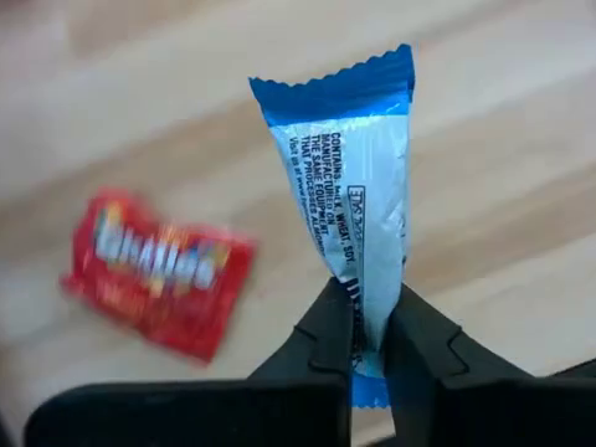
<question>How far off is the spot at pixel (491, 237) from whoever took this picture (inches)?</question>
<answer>8 inches</answer>
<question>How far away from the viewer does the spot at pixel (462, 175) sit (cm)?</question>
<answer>19 centimeters</answer>
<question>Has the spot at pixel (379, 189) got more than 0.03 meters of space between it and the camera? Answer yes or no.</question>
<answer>yes</answer>
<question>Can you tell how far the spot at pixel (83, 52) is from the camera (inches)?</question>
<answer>8 inches</answer>
